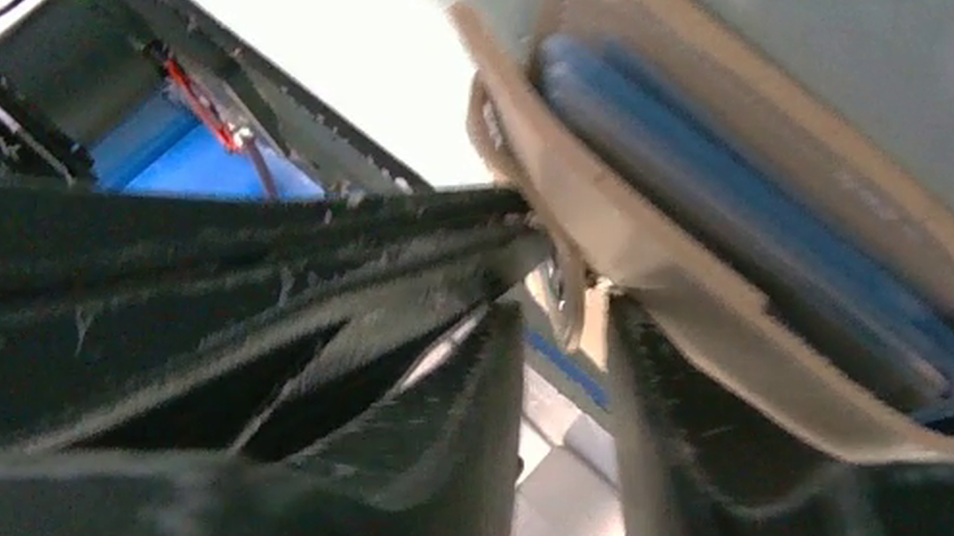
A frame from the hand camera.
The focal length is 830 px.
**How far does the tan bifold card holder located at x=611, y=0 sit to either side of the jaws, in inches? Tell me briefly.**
From here, 0.2 in to the right.

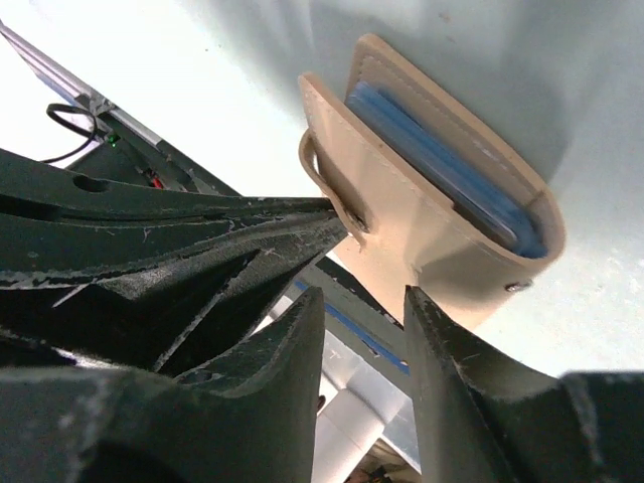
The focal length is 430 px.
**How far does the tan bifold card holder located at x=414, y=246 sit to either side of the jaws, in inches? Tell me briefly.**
From here, 0.6 in to the right.

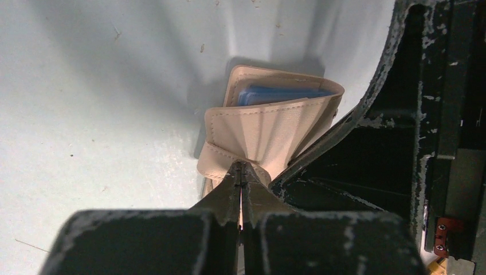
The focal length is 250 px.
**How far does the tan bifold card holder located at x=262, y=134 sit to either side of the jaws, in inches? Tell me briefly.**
From here, 0.5 in to the right.

